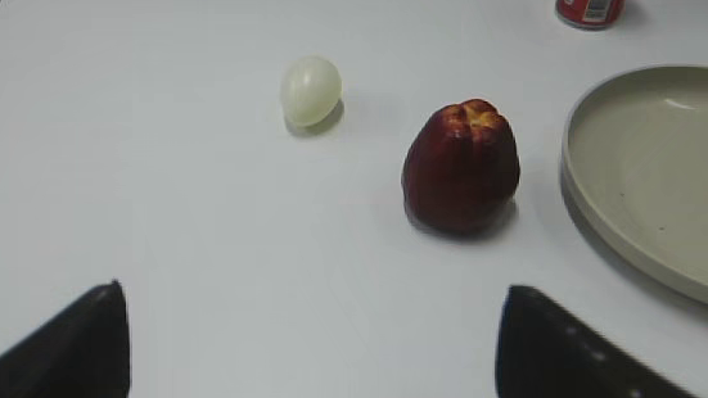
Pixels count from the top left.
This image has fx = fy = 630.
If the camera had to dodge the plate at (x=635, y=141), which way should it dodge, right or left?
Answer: Left.
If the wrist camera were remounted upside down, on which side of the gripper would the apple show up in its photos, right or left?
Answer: Left.
